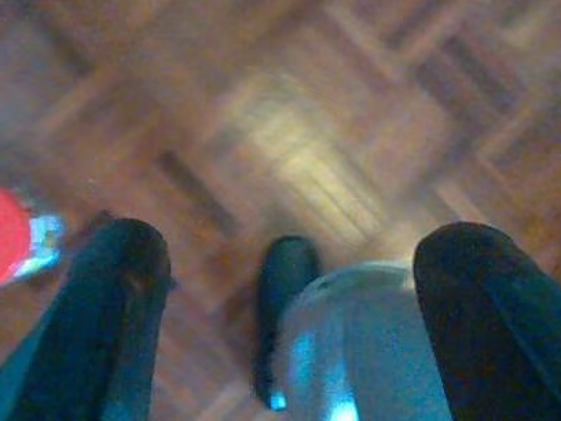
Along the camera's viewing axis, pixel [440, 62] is 67.4 centimeters out.
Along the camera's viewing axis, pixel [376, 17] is 66.3 centimeters out.
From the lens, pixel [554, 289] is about 7.6 centimeters away.
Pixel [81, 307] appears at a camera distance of 6.8 centimeters.
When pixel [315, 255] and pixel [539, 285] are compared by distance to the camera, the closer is pixel [539, 285].
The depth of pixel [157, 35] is 63.4 centimeters.
